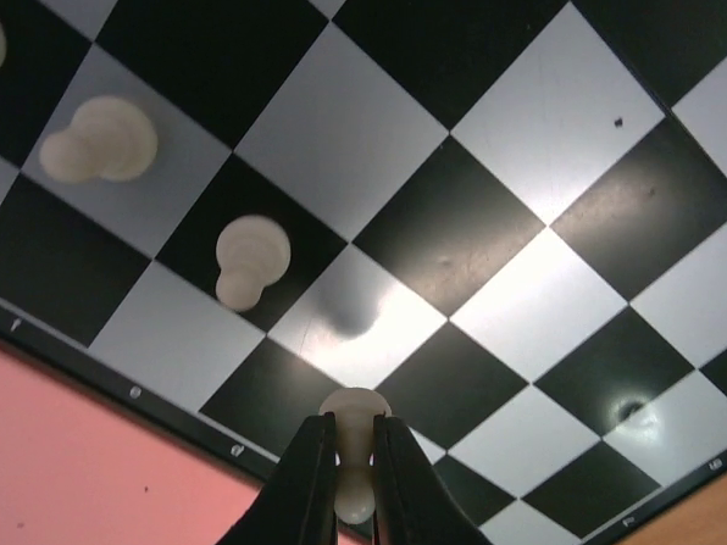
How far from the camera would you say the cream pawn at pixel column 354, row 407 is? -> I'd estimate 9.5 cm.
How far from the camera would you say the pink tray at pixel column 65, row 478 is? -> I'd estimate 15.1 cm.
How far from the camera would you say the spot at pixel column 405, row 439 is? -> I'd estimate 8.0 cm.
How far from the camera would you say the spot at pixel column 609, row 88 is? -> I'd estimate 9.6 cm.
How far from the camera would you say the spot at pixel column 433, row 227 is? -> I'd estimate 10.7 cm.
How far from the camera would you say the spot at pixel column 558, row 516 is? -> I'd estimate 15.1 cm.
